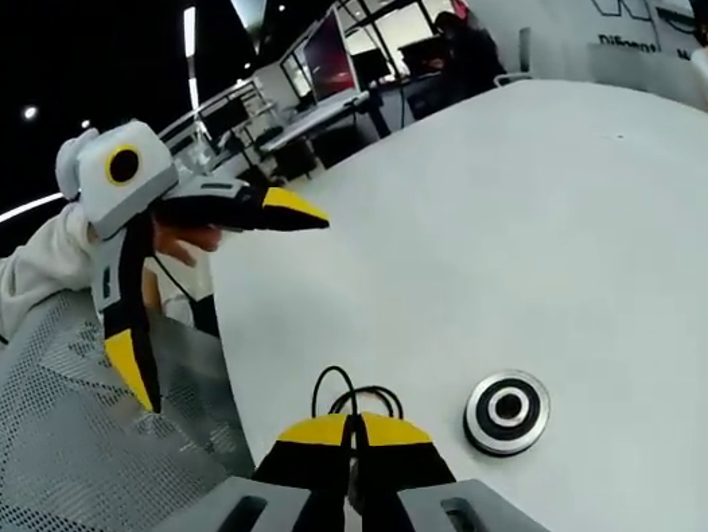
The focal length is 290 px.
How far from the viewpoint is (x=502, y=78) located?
1340 mm

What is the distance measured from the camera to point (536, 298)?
160 millimetres

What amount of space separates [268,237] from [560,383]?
0.397 m

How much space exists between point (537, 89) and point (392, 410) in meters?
0.853

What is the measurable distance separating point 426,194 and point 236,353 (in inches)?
10.48

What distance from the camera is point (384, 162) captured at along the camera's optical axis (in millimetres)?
459

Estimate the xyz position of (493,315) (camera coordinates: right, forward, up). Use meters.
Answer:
(0.090, 0.167, -0.032)

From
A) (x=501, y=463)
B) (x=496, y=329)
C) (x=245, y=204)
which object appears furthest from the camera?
(x=245, y=204)

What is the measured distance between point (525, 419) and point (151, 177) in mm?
261

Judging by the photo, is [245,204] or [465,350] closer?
[465,350]

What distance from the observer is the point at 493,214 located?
0.242 metres

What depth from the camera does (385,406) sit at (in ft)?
0.499

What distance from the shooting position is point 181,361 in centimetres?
22.1

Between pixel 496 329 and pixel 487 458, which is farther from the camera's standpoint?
pixel 496 329

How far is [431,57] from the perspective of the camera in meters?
1.761

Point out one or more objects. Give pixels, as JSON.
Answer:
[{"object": "rubber ring", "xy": [325, 387]}]

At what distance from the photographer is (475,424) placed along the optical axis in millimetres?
107

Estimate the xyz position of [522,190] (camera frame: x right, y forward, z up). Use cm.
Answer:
(17.4, 25.0, 7.9)
